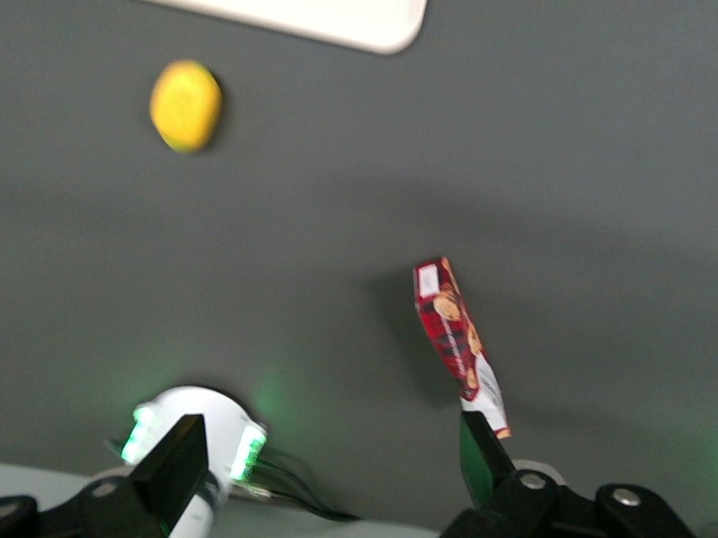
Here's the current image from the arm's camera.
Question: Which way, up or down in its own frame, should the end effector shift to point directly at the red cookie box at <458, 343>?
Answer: down

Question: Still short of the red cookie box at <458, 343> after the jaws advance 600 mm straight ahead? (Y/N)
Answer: N

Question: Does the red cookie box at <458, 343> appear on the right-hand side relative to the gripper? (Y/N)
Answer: Y

